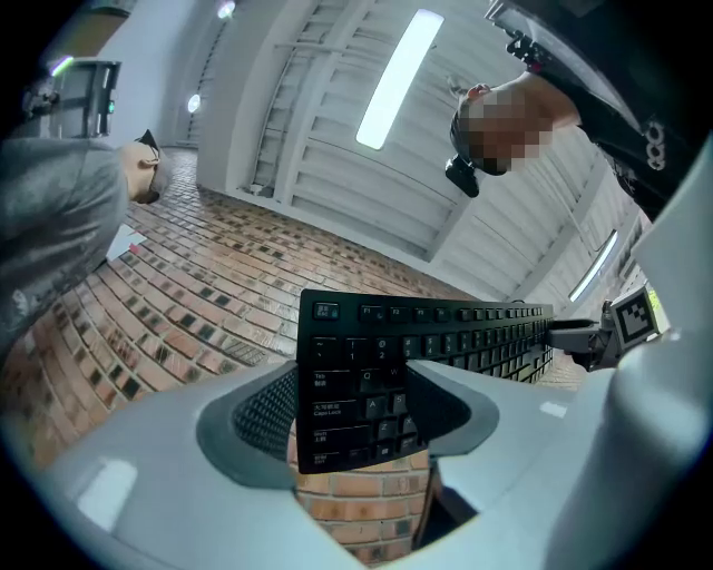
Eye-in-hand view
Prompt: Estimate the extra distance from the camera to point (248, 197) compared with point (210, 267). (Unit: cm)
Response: Around 63.7 cm, I think.

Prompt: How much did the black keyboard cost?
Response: Can't tell from the photo

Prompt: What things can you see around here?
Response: Keyboard, gripper jaws, two people, bricks, ceiling lights

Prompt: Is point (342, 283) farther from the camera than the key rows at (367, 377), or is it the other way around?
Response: It's point (342, 283).

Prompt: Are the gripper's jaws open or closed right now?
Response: Partly open, around a keyboard

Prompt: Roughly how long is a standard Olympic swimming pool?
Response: 50 metres

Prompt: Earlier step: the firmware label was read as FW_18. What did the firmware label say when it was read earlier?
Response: The firmware label was read as FW_18.

